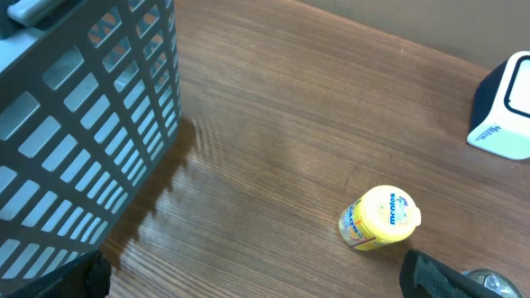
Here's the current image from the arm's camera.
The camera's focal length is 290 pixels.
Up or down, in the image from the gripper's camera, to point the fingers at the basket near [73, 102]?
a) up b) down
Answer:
a
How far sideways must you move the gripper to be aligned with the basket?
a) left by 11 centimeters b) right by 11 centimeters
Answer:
a
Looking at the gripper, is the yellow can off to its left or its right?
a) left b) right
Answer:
b
